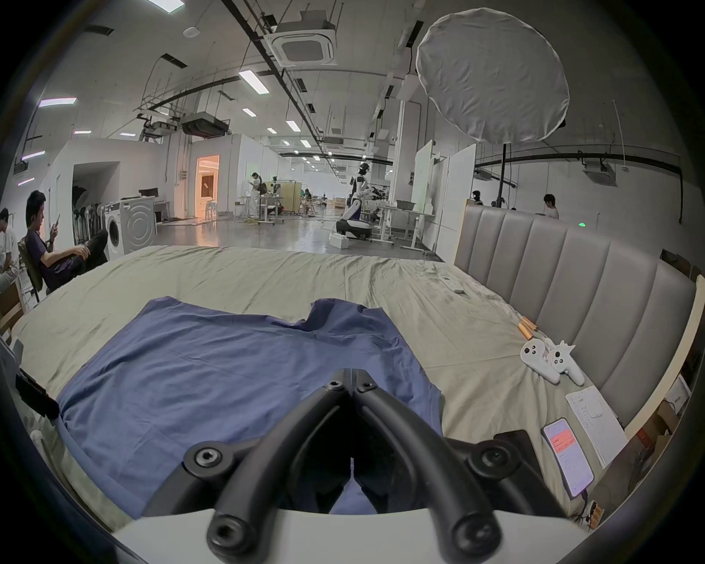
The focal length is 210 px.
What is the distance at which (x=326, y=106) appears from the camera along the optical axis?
18.559 ft

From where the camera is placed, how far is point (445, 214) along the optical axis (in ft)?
9.844

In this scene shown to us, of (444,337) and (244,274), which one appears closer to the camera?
(444,337)

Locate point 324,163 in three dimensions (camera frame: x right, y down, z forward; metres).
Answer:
(-0.995, -4.167, 6.495)

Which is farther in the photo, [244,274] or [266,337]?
[244,274]

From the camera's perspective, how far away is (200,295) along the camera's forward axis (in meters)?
0.489

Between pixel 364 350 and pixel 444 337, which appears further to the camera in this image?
pixel 444 337

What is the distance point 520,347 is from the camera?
1.350ft

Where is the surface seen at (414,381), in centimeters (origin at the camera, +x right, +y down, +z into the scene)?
(10.4, 16.8, 31.7)

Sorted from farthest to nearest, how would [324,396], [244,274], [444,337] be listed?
[244,274] → [444,337] → [324,396]

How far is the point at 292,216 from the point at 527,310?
684.2cm

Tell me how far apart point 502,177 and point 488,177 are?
8553 mm

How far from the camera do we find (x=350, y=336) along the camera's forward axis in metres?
0.411

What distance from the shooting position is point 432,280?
808 mm

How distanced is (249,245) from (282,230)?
1.494m

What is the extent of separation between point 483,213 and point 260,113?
7971 millimetres

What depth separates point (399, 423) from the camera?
2.45 inches

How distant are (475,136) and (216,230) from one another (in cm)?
507.1

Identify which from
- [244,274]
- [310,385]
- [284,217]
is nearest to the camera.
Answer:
[310,385]

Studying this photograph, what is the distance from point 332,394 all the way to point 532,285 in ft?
2.475

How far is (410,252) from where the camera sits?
3.539 metres

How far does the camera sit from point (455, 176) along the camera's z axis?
258.7 centimetres

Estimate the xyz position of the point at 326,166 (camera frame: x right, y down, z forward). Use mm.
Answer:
(-929, -4046, 6533)
